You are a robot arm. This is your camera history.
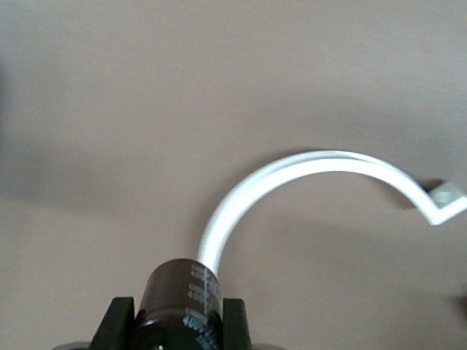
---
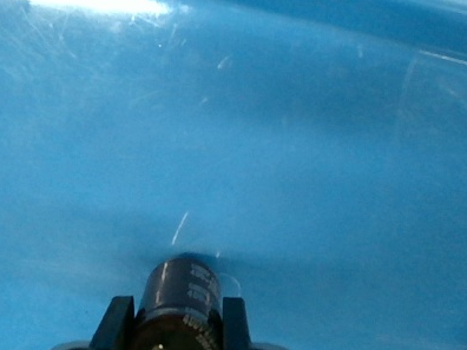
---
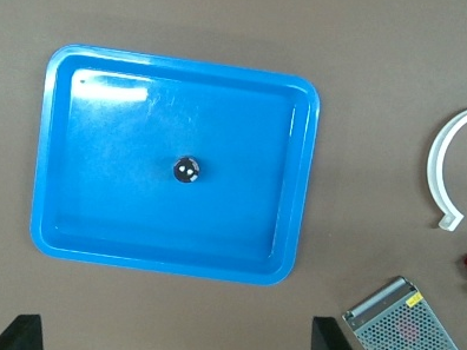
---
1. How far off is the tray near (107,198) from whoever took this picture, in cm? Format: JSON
{"answer_cm": 58.5}
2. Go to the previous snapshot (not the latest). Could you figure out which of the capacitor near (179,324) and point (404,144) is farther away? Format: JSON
{"answer": "point (404,144)"}
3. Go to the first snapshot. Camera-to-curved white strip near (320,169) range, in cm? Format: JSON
{"answer_cm": 27.3}
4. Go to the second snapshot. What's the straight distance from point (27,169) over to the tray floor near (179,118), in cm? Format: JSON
{"answer_cm": 6.5}
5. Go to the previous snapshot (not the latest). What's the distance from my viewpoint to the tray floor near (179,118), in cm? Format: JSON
{"answer_cm": 16.8}
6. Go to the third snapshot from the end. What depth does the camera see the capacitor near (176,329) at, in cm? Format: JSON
{"answer_cm": 13.7}
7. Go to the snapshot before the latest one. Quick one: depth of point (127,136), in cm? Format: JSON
{"answer_cm": 17.1}
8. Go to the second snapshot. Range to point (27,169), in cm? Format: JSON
{"answer_cm": 17.7}
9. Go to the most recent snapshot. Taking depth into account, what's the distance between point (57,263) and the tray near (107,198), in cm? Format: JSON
{"answer_cm": 11.1}
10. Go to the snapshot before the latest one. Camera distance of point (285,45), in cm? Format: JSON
{"answer_cm": 15.9}
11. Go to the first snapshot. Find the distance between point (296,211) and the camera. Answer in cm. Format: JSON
{"answer_cm": 30.2}
